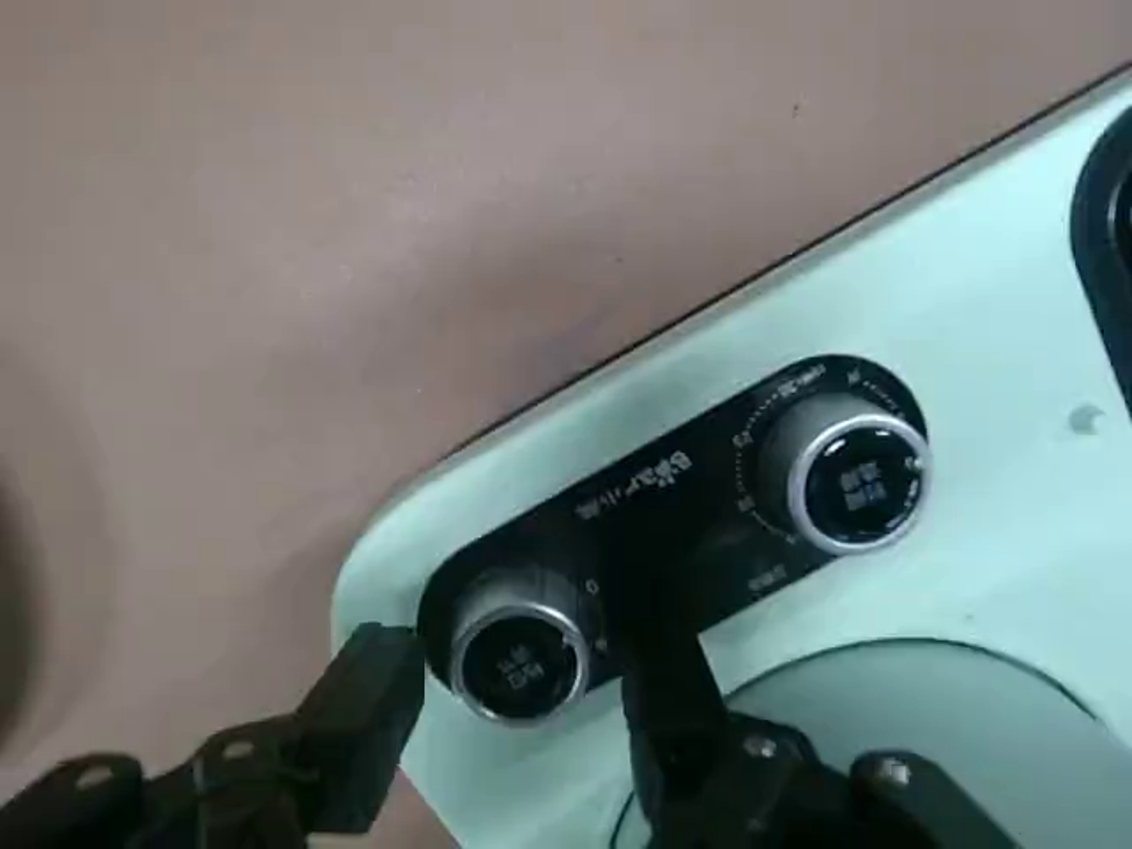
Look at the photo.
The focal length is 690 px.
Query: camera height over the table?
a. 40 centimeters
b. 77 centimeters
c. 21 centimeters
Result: c.
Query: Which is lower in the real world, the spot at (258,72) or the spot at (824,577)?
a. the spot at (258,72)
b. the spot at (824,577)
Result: a.
